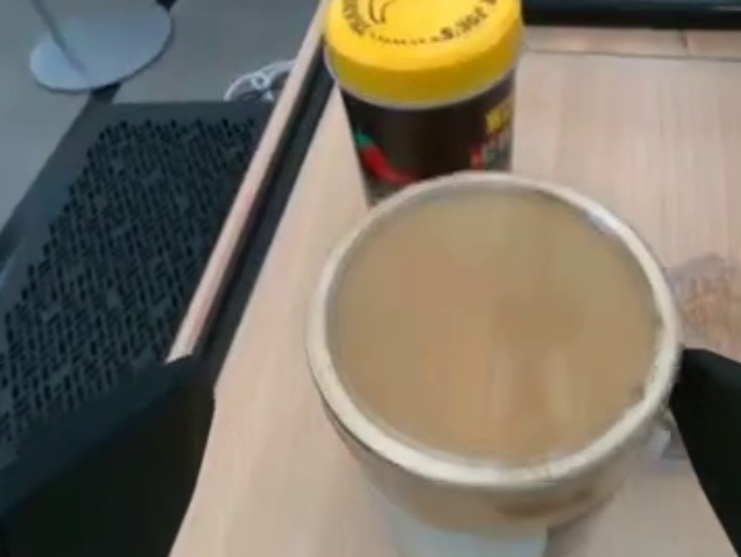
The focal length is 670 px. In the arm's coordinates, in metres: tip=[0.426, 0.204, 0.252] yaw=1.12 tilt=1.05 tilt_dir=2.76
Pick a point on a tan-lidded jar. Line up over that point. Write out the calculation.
Tan-lidded jar: at (495, 328)
Spot straight below the gripper: (454, 382)
Gap right in the image ≈ 0.008 m
Gap up in the image ≈ 0.007 m
Image right, in the arm's axes = (cos(yaw), sin(yaw)) = (cos(1.12), sin(1.12)) = (0.436, 0.900)
Image up, in the arm's axes = (-sin(yaw), cos(yaw)) = (-0.900, 0.436)
Move = gap right * image right + gap up * image up = 0.008 * (0.436, 0.900) + 0.007 * (-0.900, 0.436) = (-0.003, 0.010) m
Target = tip + move = (0.426, 0.204) + (-0.003, 0.010) = (0.423, 0.214) m
Length of the move = sqrt((-0.003)^2 + 0.010^2) = 0.010 m
Lined up to begin with (within 0.02 m)? 0.010 < 0.02, so yes
